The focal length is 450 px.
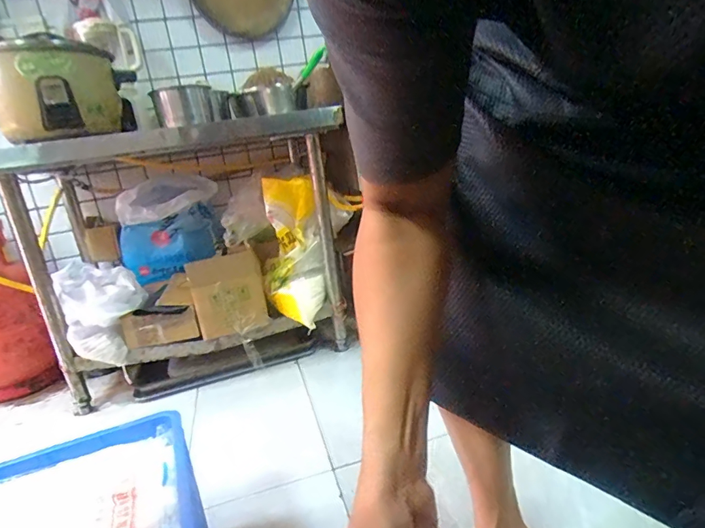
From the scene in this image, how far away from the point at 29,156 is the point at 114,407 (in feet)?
2.415

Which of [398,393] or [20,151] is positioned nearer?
[398,393]

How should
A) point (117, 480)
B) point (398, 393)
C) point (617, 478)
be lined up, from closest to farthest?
1. point (398, 393)
2. point (617, 478)
3. point (117, 480)

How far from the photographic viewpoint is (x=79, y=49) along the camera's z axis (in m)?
1.038

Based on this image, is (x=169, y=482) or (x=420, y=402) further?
(x=169, y=482)

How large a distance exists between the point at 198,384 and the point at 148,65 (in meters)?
1.105

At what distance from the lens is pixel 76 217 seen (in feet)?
4.948

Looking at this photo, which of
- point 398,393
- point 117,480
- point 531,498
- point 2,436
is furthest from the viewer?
point 2,436

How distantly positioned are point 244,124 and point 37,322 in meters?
0.905

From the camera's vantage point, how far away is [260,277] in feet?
4.594

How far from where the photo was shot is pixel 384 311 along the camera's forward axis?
364 millimetres

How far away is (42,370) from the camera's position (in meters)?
1.438

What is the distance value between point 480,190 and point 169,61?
1545 mm

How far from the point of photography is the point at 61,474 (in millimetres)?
694

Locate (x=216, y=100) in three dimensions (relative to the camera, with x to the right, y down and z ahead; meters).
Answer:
(-0.416, -0.498, 1.359)

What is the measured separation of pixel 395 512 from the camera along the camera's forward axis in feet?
1.046

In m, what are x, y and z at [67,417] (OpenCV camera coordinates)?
(-0.823, 0.443, 1.287)

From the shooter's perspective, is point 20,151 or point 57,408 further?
point 57,408

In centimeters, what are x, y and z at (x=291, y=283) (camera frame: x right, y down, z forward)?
(-19.5, 6.2, 141.9)

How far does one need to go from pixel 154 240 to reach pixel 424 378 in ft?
4.544

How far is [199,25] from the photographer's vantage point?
164.4cm

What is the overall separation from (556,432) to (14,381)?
1.603 m

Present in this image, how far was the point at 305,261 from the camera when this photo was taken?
1.439 meters
